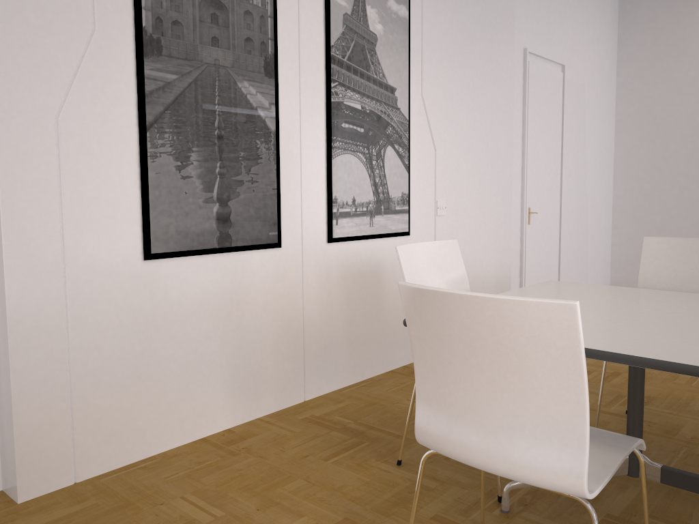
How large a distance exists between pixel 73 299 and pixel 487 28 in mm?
3652

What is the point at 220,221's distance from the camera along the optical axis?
9.45 feet

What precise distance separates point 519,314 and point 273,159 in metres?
2.02

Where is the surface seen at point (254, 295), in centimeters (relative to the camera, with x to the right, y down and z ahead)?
(-48, 23, 308)

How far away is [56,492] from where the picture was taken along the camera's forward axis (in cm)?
237

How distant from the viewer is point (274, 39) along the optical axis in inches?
121

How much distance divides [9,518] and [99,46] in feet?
5.95

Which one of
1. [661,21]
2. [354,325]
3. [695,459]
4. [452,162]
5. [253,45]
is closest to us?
[695,459]

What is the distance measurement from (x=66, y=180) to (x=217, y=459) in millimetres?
1333

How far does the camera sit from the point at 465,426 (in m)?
1.54

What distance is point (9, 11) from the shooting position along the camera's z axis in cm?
217

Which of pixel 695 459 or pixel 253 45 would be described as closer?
pixel 695 459

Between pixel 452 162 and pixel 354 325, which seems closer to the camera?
pixel 354 325

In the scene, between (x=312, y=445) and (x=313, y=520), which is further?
(x=312, y=445)

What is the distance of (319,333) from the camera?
3452 mm

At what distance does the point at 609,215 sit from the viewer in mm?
7360

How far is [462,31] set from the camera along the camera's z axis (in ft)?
14.4

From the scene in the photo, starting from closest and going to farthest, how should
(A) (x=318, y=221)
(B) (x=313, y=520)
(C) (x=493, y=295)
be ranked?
(C) (x=493, y=295), (B) (x=313, y=520), (A) (x=318, y=221)

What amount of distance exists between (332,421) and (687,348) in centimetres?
185

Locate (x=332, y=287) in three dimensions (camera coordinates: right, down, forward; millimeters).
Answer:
(-97, 222, 3513)

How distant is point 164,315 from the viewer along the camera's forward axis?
2704 mm

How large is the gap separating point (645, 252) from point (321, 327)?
1760mm

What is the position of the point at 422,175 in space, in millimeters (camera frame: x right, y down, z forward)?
(499, -506, 4119)
